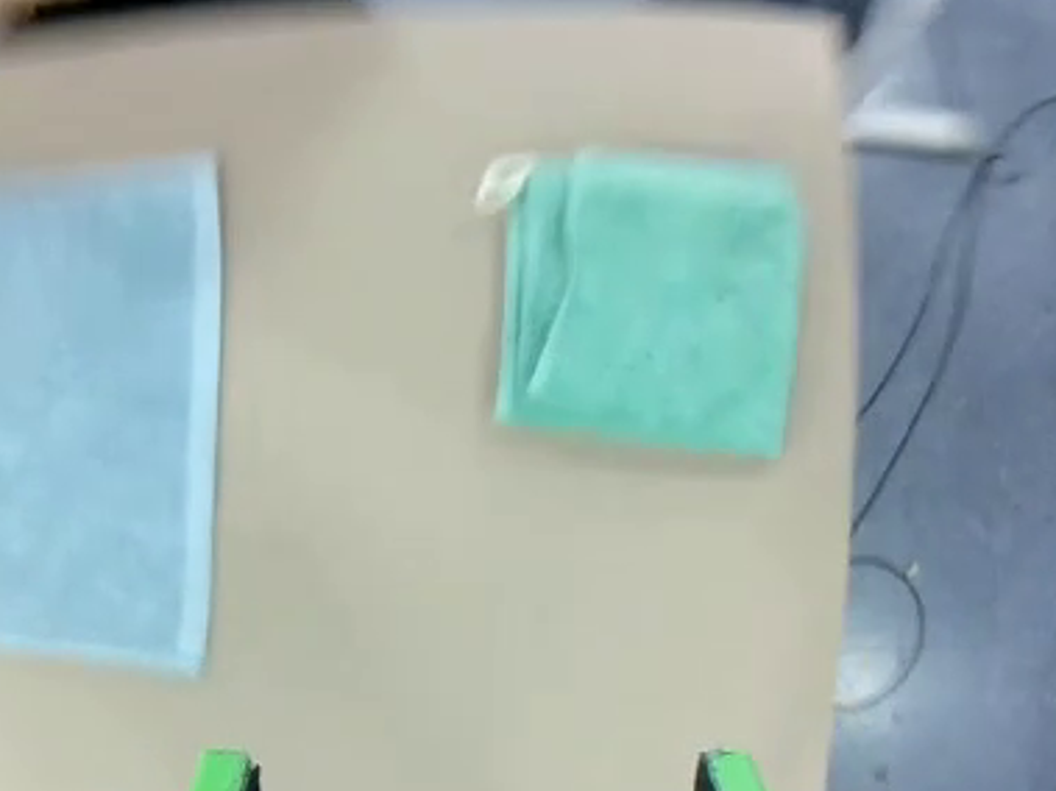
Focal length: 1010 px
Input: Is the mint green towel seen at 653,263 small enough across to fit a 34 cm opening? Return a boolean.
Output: True
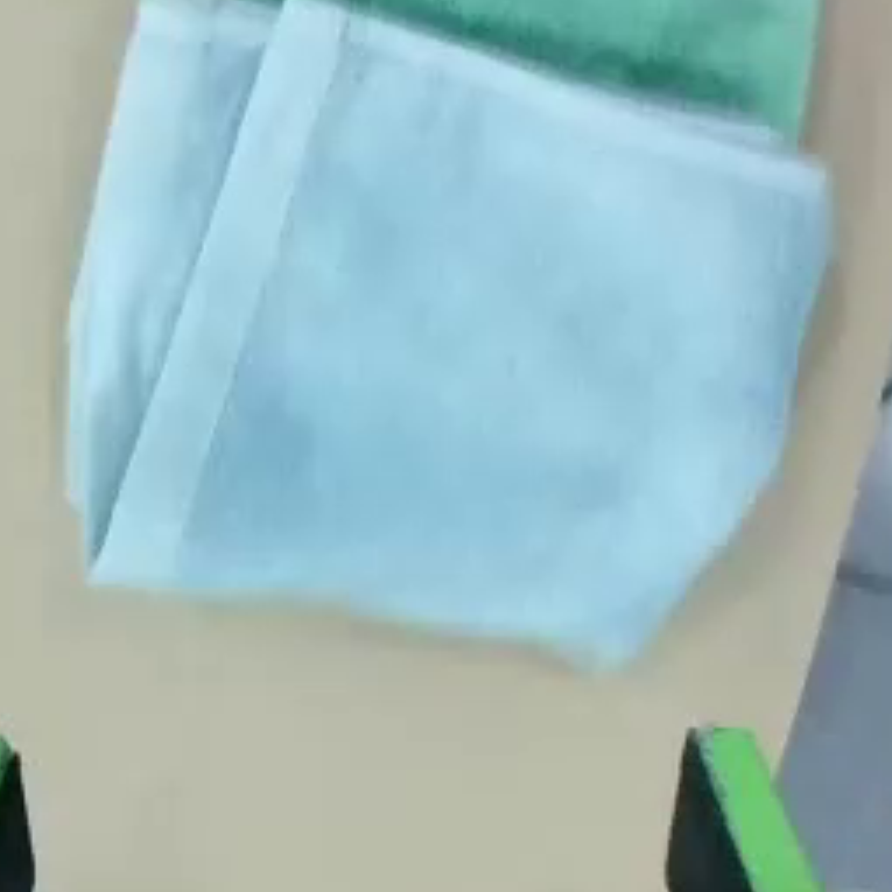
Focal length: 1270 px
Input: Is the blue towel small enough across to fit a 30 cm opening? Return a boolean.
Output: True
